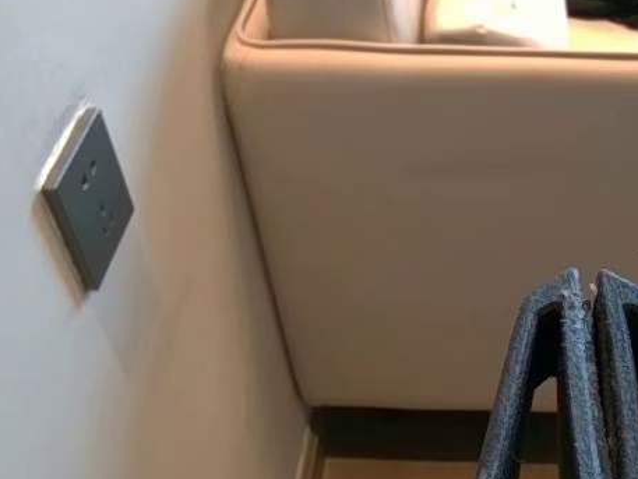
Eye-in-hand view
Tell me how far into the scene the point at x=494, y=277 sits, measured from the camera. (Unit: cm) 101.7 centimeters
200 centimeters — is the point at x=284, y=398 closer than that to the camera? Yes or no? Yes
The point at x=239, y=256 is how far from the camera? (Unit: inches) 38.4 inches
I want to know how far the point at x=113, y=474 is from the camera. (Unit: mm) 661 millimeters
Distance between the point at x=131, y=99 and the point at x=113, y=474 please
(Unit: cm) 26.7 centimeters
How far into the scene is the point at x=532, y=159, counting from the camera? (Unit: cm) 90.3 centimeters
